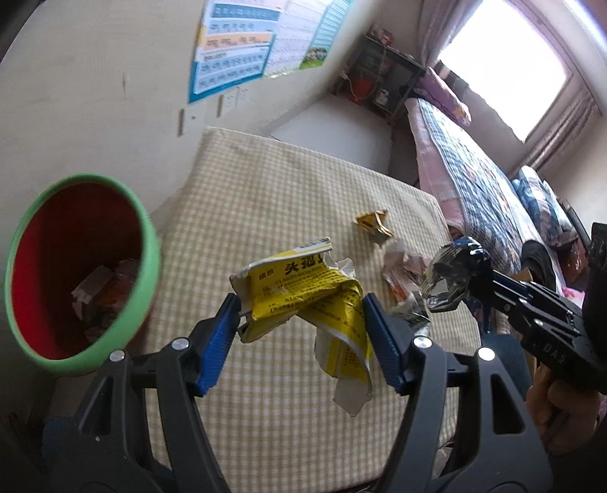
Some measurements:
1. Is it the checked tabletop at (266,212) or the surface at (373,175) that's closer to the camera?
1: the surface at (373,175)
2: the checked tabletop at (266,212)
2
2. Is it the crumpled yellow medicine box at (304,300) or the quilted bed at (478,178) that's closer to the camera?
1: the crumpled yellow medicine box
2: the quilted bed
1
3. Is it the surface at (151,240) or the surface at (215,177) that's closer to the camera?
1: the surface at (215,177)
2: the surface at (151,240)
2
4. Is it the surface at (293,290) or the surface at (184,149) that's closer to the camera?
1: the surface at (184,149)
2: the surface at (293,290)
2
5. Is it the surface at (219,240) or the surface at (289,108) that's closer to the camera?
1: the surface at (289,108)
2: the surface at (219,240)
2
6. What is the distance between the checked tabletop at (266,212) and the quilted bed at (478,178), measured point to point?
1: 96.3 centimeters
2: 159.2 centimeters
1
